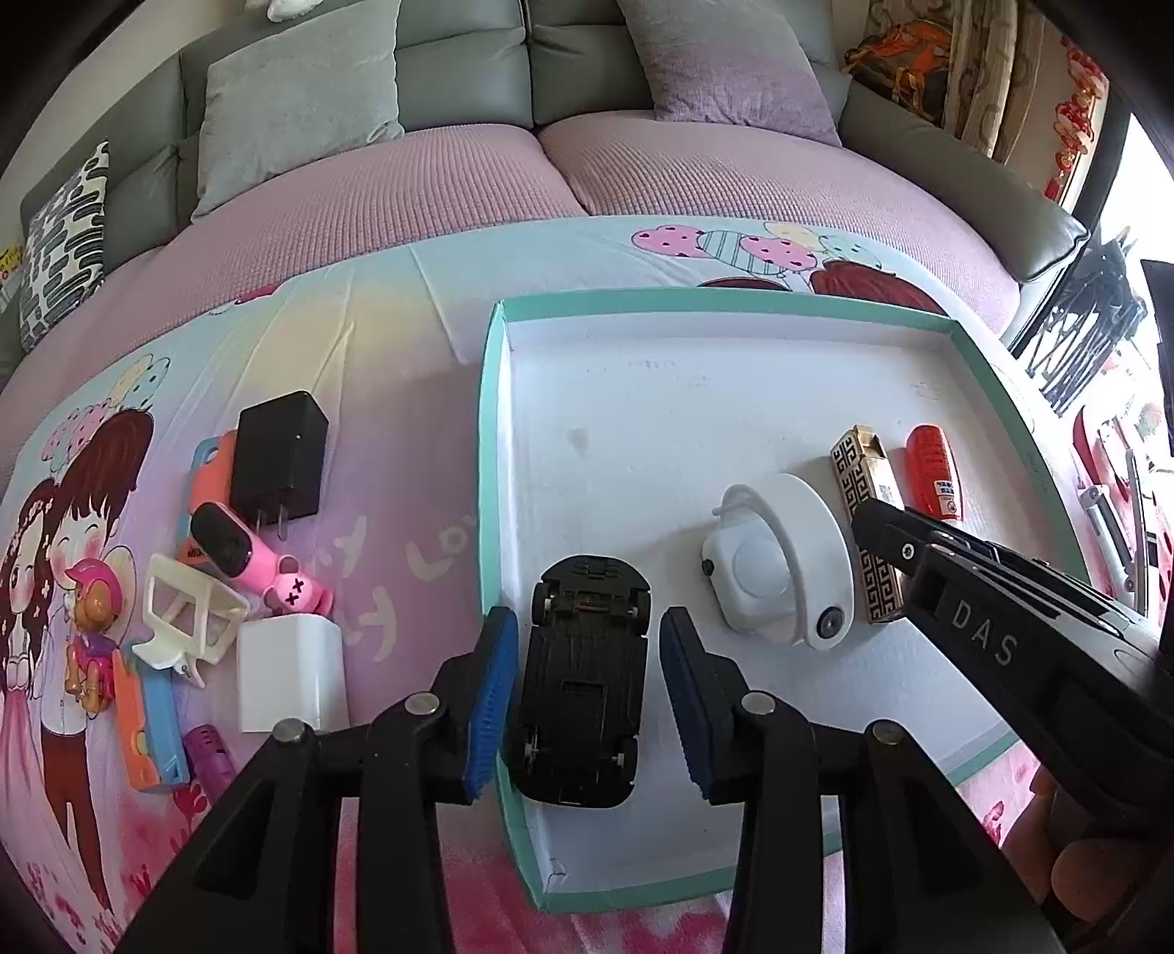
If the arm slides the white cube-shaped block @ column 287, row 657 to the right in the image, does that move it toward or away from the black toy car? -> Toward
Copying the photo's arrangement of the white cube-shaped block @ column 287, row 657 and the black toy car onto a shelf, which side would the black toy car occupy, right or left? -> Right
